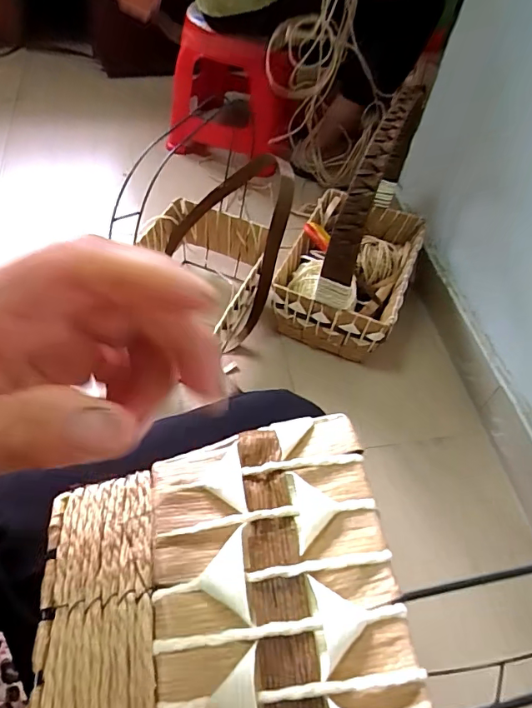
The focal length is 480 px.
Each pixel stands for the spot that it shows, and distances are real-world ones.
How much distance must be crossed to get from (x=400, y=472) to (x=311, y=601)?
2.320ft

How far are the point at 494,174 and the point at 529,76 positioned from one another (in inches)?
7.29

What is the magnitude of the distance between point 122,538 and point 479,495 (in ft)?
2.577

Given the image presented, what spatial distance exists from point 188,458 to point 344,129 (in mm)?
1245

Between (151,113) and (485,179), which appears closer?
(485,179)

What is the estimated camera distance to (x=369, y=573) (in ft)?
0.670

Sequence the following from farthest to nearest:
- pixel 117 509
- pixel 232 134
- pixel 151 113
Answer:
pixel 151 113 → pixel 232 134 → pixel 117 509

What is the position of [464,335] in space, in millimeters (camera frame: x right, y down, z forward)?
(386, -37, 938)

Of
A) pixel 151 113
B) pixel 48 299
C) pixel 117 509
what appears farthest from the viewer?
pixel 151 113

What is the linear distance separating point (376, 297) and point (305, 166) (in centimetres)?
52.7

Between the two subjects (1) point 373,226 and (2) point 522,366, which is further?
(1) point 373,226

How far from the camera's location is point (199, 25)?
1090 mm

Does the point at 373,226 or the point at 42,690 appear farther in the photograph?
the point at 373,226

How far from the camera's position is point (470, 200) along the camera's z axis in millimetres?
1033

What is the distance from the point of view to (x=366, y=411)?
901 mm

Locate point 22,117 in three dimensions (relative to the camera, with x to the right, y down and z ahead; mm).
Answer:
(-808, -785, 1600)

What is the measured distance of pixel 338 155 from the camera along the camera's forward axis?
1.322 m

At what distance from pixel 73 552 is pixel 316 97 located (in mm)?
1190

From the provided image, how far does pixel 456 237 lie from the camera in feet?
3.486

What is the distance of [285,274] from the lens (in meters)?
0.956

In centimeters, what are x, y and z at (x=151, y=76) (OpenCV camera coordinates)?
(-35.9, -87.0, 150.6)

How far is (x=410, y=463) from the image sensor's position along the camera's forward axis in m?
0.869

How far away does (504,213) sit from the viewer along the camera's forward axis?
100.2cm
